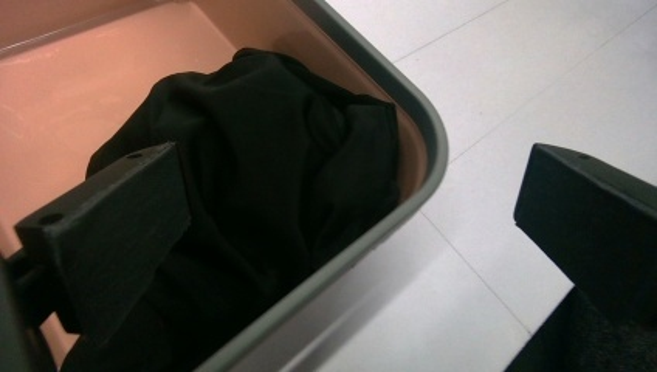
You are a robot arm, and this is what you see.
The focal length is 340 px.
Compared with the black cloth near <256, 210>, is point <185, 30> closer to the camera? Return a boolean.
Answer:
false
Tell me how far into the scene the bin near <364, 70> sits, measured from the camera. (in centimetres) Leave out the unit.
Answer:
15.9
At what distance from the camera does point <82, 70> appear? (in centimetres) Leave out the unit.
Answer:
22.9
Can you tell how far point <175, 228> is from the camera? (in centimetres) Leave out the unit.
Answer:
8.1
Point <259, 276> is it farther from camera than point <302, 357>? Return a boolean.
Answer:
false
